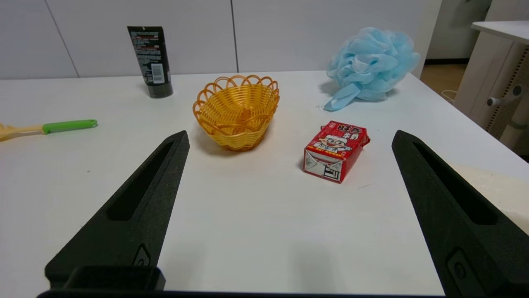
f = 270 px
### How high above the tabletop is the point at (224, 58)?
0.035 m

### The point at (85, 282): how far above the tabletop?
0.150 m

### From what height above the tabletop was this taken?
0.202 m

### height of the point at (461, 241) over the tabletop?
0.140 m

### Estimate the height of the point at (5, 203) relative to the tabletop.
0.000 m

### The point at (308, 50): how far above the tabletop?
0.048 m

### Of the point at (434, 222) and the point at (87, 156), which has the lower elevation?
the point at (87, 156)

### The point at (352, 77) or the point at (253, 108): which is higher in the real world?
the point at (352, 77)

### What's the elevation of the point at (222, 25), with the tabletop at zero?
0.108 m

